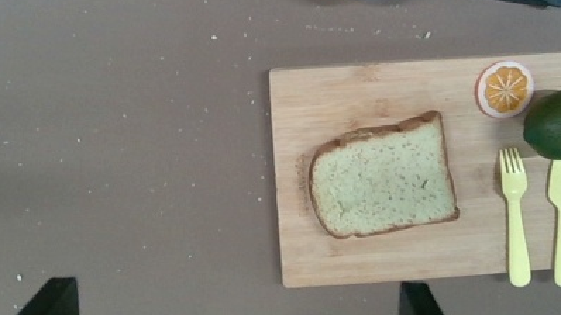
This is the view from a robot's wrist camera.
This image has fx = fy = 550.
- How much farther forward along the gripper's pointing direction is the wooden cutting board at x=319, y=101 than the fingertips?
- 14.9 inches
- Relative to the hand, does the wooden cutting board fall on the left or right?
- right
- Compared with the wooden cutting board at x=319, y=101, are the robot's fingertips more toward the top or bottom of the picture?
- bottom
